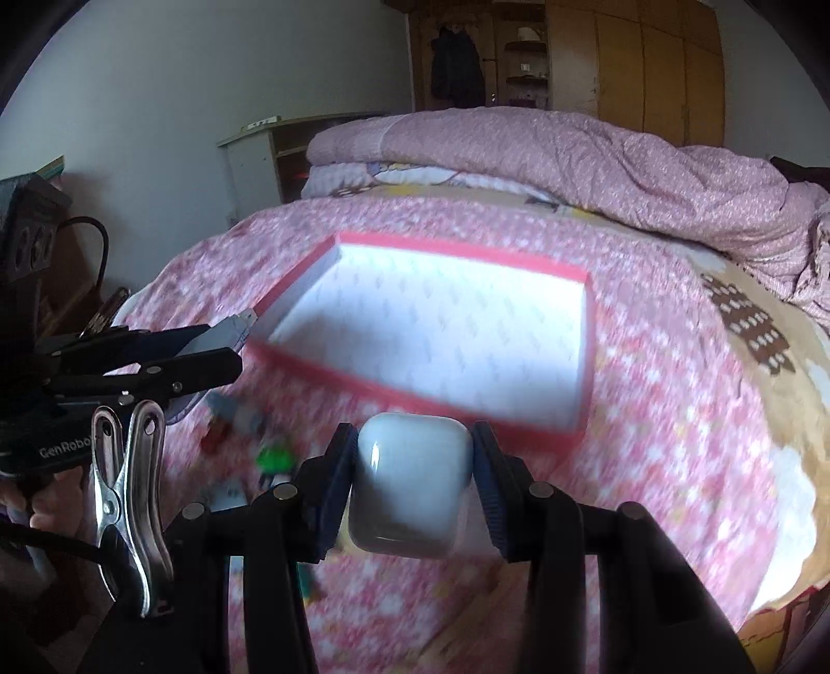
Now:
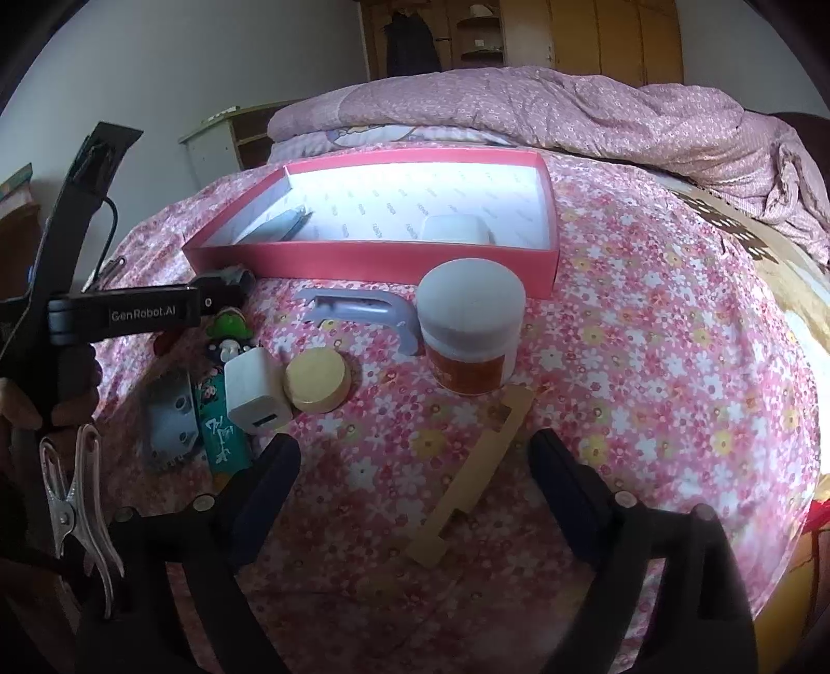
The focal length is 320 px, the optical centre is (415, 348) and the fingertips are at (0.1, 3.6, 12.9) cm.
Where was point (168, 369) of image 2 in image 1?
[220, 479]
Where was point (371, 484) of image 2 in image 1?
[399, 611]
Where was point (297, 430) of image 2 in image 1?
[342, 566]
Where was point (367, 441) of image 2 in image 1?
[397, 583]
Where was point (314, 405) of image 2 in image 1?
[357, 552]
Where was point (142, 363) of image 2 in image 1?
[189, 454]
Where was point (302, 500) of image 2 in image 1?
[347, 615]
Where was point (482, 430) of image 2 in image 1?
[480, 588]
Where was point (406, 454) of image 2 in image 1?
[425, 594]
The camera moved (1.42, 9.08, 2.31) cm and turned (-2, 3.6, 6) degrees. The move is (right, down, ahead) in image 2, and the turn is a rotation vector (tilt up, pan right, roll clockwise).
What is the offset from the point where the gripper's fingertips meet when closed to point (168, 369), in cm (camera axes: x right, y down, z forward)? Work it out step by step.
Match in image 1: (220, 479)
Lens distortion: too large to triangulate
Depth by eye ~ 16.6 cm
Right of the camera ~ -16.4 cm
Down from the camera ~ 1.4 cm
Offset = (right, down, depth) - fingertips = (-16.4, 1.4, 16.6) - (0.1, 3.6, 12.9) = (-16.5, -2.2, 3.7) cm
Between the fingers? no
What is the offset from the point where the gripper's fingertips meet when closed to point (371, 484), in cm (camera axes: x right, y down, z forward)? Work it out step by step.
Match in image 1: (399, 611)
Lens distortion: too large to triangulate
Depth by eye ~ 11.5 cm
Right of the camera ~ -1.7 cm
Down from the camera ~ 5.3 cm
Offset = (right, down, depth) - fingertips = (-1.7, 5.3, 11.5) - (0.1, 3.6, 12.9) = (-1.8, 1.7, -1.4) cm
Between the fingers? maybe
